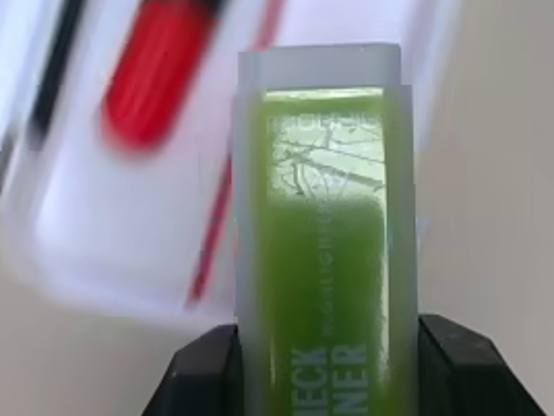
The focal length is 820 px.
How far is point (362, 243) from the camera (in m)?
0.112
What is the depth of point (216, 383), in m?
0.102
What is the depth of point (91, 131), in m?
0.197
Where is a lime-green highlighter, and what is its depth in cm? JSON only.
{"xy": [323, 145], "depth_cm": 11.2}
